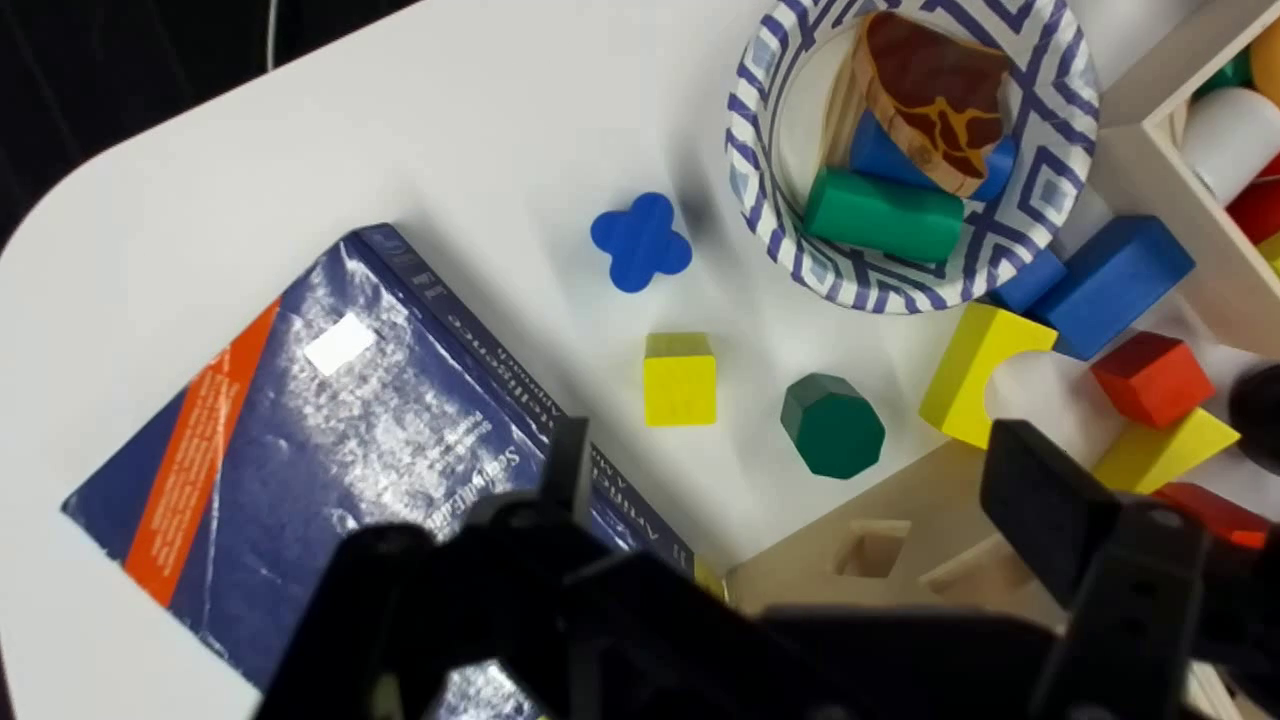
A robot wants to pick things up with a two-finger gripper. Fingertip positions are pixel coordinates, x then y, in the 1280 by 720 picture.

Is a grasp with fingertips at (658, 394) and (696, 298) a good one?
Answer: No

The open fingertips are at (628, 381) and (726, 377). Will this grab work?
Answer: Yes

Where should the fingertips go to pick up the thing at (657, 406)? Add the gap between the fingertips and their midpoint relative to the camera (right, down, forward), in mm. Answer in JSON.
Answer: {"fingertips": [[621, 378], [732, 373]], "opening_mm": 51, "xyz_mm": [14, 6, 334]}

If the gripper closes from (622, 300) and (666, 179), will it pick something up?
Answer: Yes

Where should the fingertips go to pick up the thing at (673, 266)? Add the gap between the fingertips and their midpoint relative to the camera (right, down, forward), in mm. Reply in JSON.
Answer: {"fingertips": [[585, 266], [700, 213]], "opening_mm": 58, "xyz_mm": [-2, -56, 337]}

